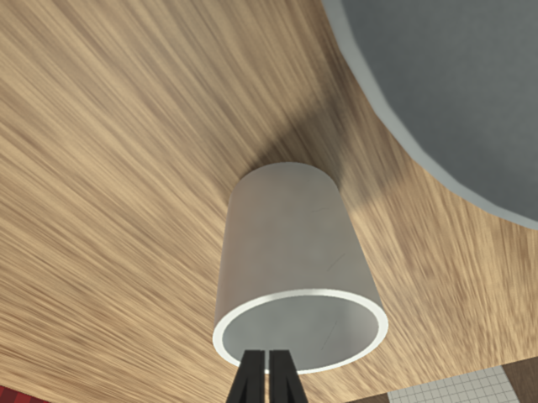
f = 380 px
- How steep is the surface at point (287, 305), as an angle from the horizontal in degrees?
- Approx. 87 deg
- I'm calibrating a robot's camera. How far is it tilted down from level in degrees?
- Approx. 47 deg
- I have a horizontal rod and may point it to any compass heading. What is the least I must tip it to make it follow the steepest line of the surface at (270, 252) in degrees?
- Approx. 87 deg
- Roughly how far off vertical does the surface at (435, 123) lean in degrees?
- Approx. 18 deg
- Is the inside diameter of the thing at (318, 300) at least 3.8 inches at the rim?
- No
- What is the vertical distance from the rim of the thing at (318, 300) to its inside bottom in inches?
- Approx. 2.5 inches
